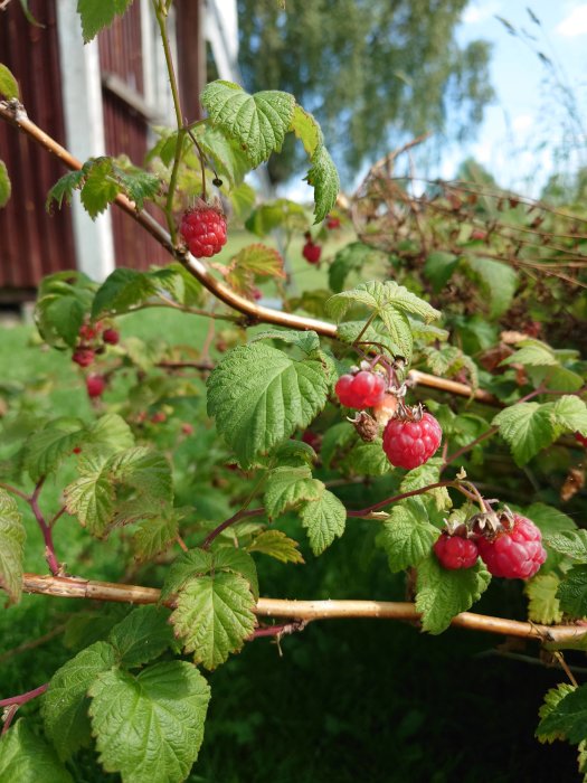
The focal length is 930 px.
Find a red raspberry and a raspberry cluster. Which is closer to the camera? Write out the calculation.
Red raspberry: at (514, 550), depth ≈ 28.3 cm
Raspberry cluster: at (204, 229), depth ≈ 33.1 cm
Depths: 28.3 < 33.1
Closer to the camera: red raspberry
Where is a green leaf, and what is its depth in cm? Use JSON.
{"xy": [264, 397], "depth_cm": 27.5}
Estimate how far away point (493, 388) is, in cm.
40.9
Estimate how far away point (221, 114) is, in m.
0.287
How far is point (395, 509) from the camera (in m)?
0.310
